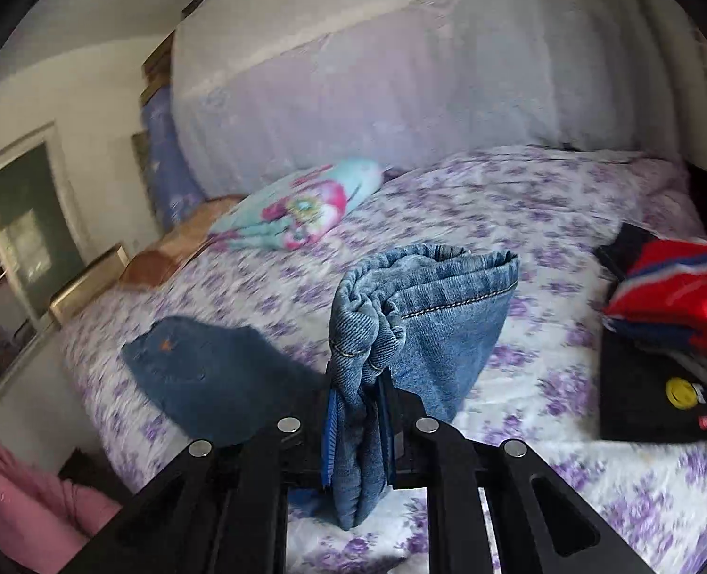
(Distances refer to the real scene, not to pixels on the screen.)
1. how far is it the spot at <428, 139> to the spot at <167, 425>
Roughly is fine.
89 cm.
2. how far is it the headboard at pixel <403, 78> to the spot at <585, 259>
Roughly is fine.
68 cm.
3. how far is it the jeans at pixel <416, 299> to the spot at <290, 173>
Roughly is fine.
103 cm.
4. how far is it the spot at <359, 533> to the spot at <187, 404>
Roughly is fine.
25 cm.
5. Next: depth of the headboard at pixel <403, 78> minus depth of the spot at <585, 259>. Roughly is fine.
32 cm.
6. What's the z-distance of the jeans at pixel <416, 299> from the camera? Roughly is fine.
12 cm.
